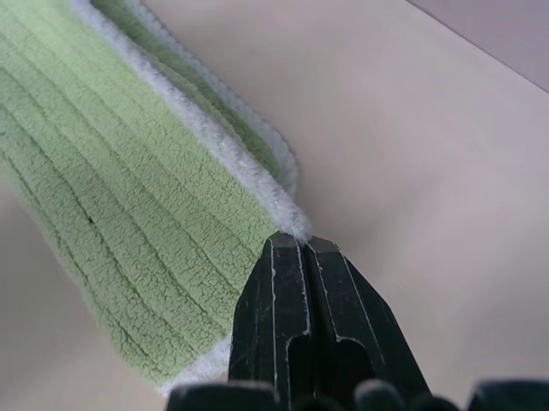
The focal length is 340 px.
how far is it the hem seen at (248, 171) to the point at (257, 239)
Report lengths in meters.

0.022 metres.

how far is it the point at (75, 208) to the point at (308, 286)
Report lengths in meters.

0.100 metres.

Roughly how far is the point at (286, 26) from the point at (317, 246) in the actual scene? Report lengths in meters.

0.160 metres.

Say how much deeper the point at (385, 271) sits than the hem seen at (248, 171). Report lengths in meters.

0.041 metres.

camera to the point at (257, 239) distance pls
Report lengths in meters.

0.110 metres.

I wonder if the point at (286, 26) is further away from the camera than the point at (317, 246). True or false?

True.

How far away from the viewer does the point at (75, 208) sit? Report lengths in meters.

0.127 metres.

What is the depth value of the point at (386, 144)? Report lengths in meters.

0.173 metres.

